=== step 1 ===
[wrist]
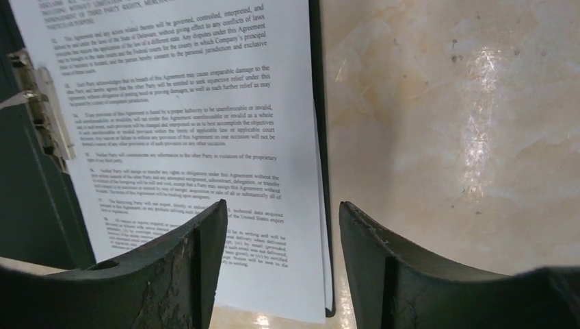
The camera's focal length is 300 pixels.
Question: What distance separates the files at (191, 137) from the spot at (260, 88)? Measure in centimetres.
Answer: 6.1 cm

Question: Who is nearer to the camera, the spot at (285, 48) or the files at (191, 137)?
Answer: the spot at (285, 48)

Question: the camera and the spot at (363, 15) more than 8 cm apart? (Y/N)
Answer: Y

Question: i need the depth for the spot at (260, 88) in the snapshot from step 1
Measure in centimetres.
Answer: 17.0 cm

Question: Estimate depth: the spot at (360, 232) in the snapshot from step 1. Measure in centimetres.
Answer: 10.5 cm

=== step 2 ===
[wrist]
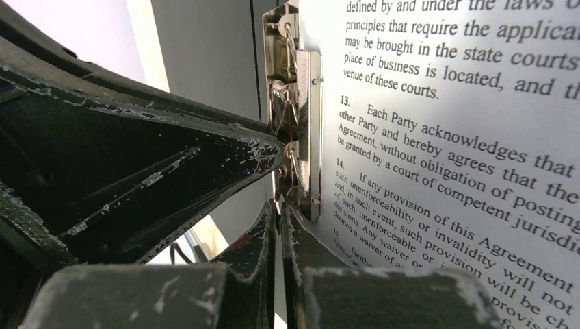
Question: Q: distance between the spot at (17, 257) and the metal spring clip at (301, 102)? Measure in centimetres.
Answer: 9.5 cm

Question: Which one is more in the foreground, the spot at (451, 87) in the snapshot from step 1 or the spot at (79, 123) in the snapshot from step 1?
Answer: the spot at (451, 87) in the snapshot from step 1

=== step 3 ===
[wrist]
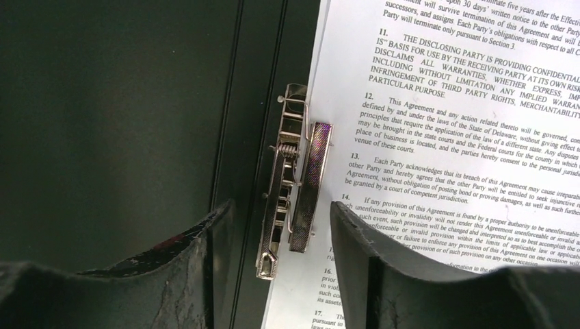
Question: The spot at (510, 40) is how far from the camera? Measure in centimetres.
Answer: 14.7 cm

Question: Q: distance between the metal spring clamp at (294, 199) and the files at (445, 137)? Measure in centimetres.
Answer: 8.6 cm

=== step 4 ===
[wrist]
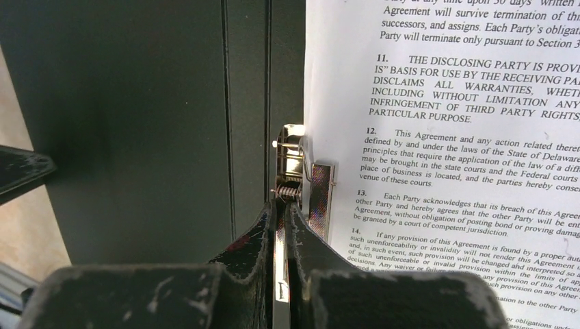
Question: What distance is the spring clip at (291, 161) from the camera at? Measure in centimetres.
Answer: 15.6 cm

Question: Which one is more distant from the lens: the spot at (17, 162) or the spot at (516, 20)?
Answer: the spot at (17, 162)

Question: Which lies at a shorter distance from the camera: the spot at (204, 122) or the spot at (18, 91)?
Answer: the spot at (204, 122)

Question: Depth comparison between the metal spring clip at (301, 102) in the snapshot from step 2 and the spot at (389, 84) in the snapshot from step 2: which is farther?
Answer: the metal spring clip at (301, 102) in the snapshot from step 2

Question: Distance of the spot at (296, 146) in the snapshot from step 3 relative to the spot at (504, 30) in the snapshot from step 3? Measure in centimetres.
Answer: 11.9 cm

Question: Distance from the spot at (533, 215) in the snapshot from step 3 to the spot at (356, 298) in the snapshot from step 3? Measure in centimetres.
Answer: 13.7 cm

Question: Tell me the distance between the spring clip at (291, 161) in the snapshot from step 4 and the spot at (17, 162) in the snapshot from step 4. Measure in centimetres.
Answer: 20.9 cm

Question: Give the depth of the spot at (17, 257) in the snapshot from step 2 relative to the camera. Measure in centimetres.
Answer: 7.8 cm

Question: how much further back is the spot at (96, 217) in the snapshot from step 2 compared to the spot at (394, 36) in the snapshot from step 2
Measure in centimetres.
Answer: 2.3 cm

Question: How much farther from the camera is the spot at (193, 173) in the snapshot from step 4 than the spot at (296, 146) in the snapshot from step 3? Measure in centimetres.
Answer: 9.9 cm

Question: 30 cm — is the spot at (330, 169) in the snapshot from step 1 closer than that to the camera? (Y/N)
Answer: Y

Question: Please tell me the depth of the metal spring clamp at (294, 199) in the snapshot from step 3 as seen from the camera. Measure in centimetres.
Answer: 15.3 cm

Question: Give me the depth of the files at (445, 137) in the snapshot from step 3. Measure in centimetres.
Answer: 15.5 cm

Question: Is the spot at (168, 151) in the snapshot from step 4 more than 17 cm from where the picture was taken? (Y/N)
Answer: Y

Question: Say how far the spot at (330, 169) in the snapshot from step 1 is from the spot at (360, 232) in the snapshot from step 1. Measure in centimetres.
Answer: 7.3 cm

